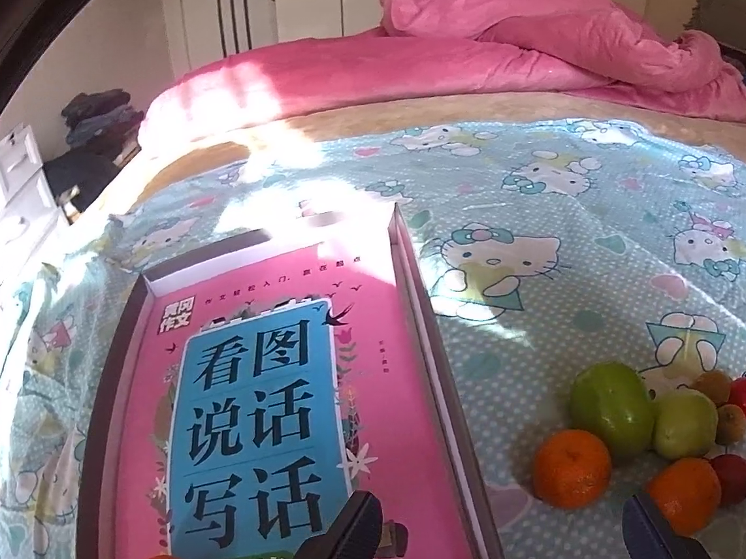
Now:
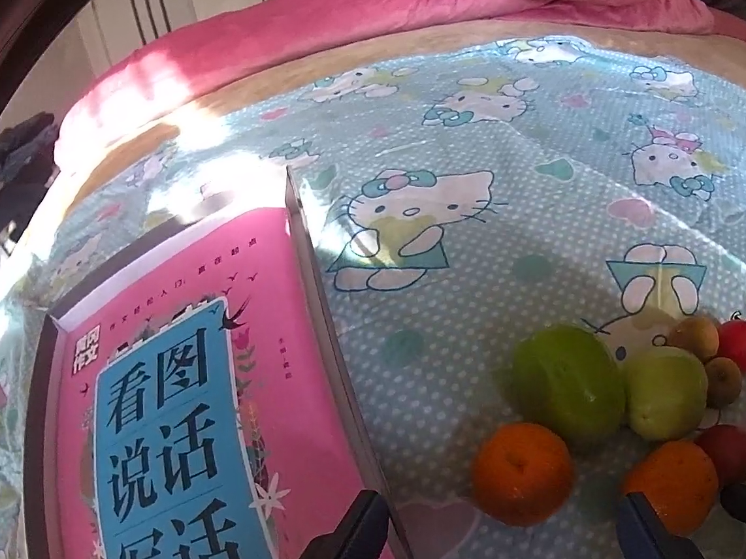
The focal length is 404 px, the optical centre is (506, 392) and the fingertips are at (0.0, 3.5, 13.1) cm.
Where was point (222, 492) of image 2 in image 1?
[312, 452]
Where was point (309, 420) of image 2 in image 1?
[402, 407]
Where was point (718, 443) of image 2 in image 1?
[724, 466]
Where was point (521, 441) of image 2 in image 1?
[575, 441]
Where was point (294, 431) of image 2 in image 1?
[387, 413]
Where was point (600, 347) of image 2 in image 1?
[639, 383]
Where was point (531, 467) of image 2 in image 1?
[584, 458]
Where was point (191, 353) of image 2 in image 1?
[292, 338]
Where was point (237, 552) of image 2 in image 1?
[317, 503]
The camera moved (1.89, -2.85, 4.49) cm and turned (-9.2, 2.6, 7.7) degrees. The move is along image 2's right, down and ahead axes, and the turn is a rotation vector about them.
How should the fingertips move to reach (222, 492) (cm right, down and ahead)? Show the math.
Same point in image 1: (312, 452)
Lens distortion: too large to triangulate
Estimated depth ≈ 13.6 cm
Right of the camera ≈ -12.0 cm
Down from the camera ≈ 4.3 cm
Offset = (right, down, depth) - fingertips = (-12.0, 4.3, 13.6) - (0.0, 3.5, 13.1) = (-12.0, 0.8, 0.5) cm
Would the fingertips close on that exact spot? no
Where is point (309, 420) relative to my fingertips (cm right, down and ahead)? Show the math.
Same point in image 1: (402, 407)
Lens distortion: too large to triangulate
Estimated depth ≈ 15.4 cm
Right of the camera ≈ -8.2 cm
Down from the camera ≈ 1.2 cm
Offset = (right, down, depth) - fingertips = (-8.2, 1.2, 15.4) - (0.0, 3.5, 13.1) = (-8.2, -2.3, 2.3) cm
Would the fingertips close on that exact spot? no
